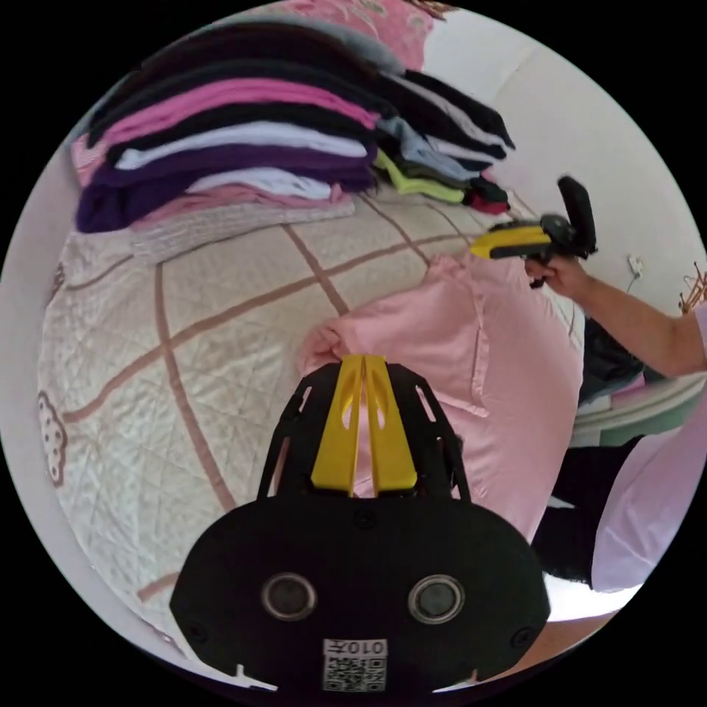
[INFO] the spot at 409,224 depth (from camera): 356 mm
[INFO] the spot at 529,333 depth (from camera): 364 mm
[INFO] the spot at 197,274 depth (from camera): 199 mm
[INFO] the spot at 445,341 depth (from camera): 267 mm
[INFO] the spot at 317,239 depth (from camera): 270 mm
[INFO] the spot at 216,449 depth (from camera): 158 mm
